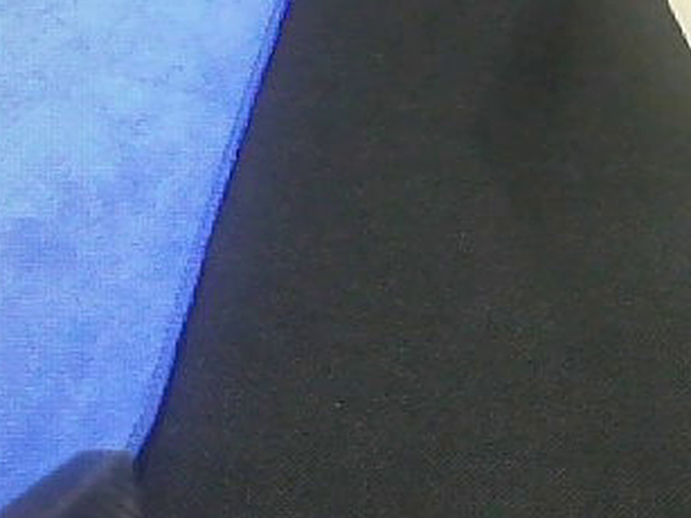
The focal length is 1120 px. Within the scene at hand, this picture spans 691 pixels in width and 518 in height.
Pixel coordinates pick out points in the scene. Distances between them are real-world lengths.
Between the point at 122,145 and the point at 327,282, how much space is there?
11.0 centimetres

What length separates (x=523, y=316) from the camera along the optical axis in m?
0.40

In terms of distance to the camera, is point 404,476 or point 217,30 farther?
point 217,30

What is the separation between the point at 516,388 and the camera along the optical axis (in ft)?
1.25

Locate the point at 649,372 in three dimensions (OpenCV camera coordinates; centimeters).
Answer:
(10.5, 3.9, 38.1)

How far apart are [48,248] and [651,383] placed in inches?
8.89

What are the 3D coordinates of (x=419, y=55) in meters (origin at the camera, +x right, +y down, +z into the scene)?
(0.031, -0.087, 0.476)

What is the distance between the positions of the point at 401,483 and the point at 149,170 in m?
0.17

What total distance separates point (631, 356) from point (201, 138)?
193mm

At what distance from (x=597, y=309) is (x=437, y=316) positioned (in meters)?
0.06

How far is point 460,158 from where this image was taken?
1.451 feet

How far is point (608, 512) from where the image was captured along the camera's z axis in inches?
13.88

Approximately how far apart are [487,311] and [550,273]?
29mm

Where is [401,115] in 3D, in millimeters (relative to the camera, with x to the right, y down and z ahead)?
(23, -58, 457)

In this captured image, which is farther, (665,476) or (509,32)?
(509,32)

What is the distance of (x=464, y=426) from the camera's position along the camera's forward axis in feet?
1.23

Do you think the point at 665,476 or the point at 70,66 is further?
the point at 70,66

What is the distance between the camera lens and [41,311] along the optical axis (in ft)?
1.37

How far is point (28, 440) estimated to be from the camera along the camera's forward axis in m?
0.39

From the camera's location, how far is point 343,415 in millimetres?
381

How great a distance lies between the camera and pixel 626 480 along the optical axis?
0.36m
